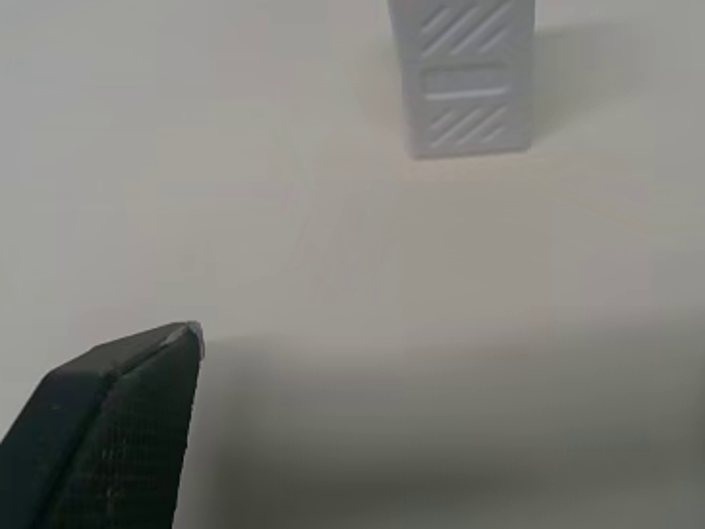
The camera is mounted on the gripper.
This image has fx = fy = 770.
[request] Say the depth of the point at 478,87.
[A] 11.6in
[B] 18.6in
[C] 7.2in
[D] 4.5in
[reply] [D]
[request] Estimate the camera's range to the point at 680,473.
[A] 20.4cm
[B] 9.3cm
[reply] [B]
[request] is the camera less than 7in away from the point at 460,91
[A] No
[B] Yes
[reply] [B]
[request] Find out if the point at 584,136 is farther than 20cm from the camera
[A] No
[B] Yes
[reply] [A]
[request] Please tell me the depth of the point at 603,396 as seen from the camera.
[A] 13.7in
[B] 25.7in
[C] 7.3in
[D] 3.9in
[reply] [D]
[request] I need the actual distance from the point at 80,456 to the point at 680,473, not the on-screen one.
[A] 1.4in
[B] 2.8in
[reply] [B]
